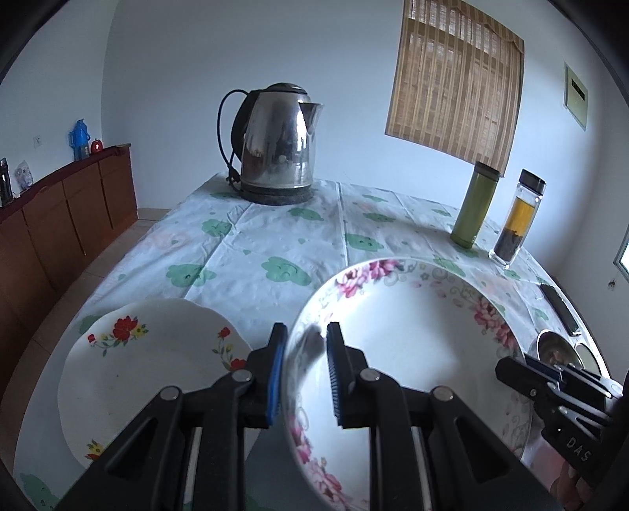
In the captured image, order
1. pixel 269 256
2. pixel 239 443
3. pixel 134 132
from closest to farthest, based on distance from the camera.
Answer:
pixel 239 443 → pixel 269 256 → pixel 134 132

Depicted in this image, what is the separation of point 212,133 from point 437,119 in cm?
169.7

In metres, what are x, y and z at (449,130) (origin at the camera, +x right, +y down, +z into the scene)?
(1.082, -1.059, 1.377)

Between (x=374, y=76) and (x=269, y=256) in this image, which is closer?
(x=269, y=256)

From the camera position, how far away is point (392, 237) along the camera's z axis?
1.344ft

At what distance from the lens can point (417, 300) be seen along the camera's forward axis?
16.3cm

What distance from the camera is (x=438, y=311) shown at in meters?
0.161

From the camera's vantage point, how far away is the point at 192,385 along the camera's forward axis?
0.162 meters

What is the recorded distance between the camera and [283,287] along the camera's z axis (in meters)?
0.275

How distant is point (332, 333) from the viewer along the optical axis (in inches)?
4.26

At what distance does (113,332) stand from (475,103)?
225.0 centimetres

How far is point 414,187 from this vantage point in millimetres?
1661

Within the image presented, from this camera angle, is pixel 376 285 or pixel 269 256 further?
pixel 269 256

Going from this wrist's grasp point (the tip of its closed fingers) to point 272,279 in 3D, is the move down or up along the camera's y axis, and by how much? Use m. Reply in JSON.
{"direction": "up", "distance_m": 0.023}

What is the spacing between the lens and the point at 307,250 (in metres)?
0.341

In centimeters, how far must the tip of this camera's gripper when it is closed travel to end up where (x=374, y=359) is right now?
4.9

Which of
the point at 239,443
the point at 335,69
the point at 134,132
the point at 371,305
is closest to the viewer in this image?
the point at 239,443

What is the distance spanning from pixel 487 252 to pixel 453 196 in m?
1.546

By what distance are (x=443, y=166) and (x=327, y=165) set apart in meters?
0.918

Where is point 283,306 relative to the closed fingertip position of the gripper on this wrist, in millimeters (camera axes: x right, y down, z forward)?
(-25, 5, 119)

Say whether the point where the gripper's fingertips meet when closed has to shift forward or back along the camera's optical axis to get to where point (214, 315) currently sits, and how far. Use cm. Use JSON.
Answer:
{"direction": "forward", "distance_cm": 6.0}

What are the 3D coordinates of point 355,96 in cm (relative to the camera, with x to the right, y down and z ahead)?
(33.0, -116.9, 130.7)

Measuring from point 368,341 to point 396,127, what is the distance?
1.794 metres

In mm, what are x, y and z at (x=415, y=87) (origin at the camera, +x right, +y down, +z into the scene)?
(778, -1310, 1237)

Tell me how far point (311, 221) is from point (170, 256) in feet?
0.785

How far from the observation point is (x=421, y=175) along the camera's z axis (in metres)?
1.599

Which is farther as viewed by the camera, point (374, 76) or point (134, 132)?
point (134, 132)
